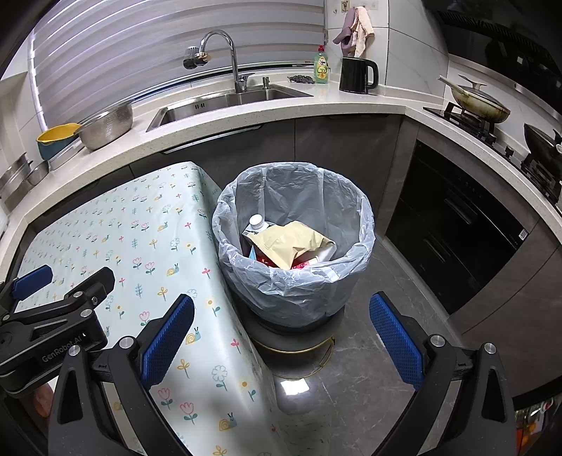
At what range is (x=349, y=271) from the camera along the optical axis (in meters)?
0.247

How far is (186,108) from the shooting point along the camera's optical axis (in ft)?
2.665

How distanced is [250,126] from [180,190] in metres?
0.296

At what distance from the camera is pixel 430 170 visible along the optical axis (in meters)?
0.705

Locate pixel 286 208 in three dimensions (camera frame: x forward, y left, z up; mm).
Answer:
(469, -9, 60)

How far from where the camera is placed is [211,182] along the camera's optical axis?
1.705 ft

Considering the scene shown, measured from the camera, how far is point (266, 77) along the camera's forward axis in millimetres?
823

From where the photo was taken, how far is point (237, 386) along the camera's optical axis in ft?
0.537

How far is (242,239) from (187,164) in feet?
0.766

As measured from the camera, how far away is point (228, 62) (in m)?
0.822

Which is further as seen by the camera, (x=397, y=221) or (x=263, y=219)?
(x=397, y=221)

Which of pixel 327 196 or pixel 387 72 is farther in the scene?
pixel 387 72

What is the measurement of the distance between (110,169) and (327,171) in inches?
22.12

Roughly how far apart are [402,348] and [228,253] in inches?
9.10

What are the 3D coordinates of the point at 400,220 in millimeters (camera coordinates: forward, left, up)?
(990, -600, 80)

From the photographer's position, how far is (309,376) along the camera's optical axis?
2.478 feet

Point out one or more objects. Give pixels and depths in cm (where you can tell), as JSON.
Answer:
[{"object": "oven", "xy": [457, 228], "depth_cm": 66.4}, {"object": "sink", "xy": [228, 100], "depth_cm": 86.0}, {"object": "tan paper pouch", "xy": [292, 242], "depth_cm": 37.5}, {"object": "pan", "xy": [478, 102]}, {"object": "round trash bin", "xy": [299, 281], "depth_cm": 24.2}, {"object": "white-capped carton", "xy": [255, 223], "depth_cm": 42.2}]
